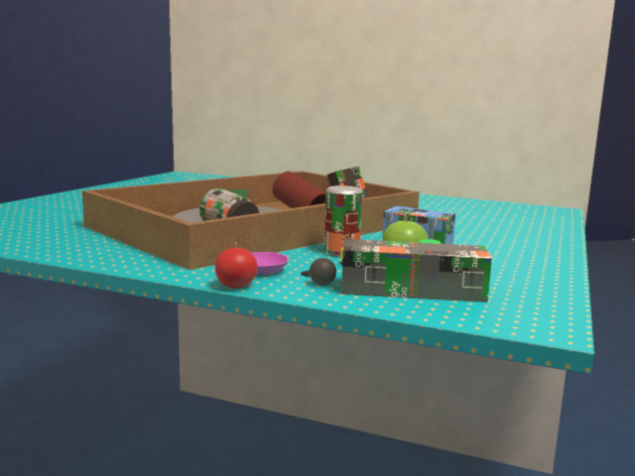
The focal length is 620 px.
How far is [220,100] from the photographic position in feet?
6.643

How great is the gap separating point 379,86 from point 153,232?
96.6cm

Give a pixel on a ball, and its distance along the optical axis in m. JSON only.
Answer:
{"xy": [322, 271], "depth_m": 0.935}

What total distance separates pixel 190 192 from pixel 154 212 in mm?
356

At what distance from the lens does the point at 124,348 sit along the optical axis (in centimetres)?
270.2

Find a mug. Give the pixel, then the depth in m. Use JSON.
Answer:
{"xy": [297, 191], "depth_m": 1.284}

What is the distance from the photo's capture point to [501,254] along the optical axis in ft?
3.837

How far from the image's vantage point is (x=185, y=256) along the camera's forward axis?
102.3 cm

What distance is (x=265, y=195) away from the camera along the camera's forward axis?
159.4 centimetres

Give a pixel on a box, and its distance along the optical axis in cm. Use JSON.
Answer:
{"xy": [416, 270], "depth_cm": 89.6}

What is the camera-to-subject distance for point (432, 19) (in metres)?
1.717

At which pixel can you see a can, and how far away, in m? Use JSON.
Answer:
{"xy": [341, 217], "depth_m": 1.095}

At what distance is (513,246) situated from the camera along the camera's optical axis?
123.3cm

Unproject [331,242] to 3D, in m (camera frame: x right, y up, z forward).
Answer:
(0.026, -0.008, 1.112)

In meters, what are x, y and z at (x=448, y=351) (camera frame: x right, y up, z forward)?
(0.409, -0.353, 1.904)

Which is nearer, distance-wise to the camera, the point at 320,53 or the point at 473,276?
the point at 473,276

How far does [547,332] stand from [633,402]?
72.43 inches

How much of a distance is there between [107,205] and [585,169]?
1.217 meters

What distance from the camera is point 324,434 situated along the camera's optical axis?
2.059 metres

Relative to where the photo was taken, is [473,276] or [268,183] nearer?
[473,276]

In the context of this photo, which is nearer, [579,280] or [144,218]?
[579,280]
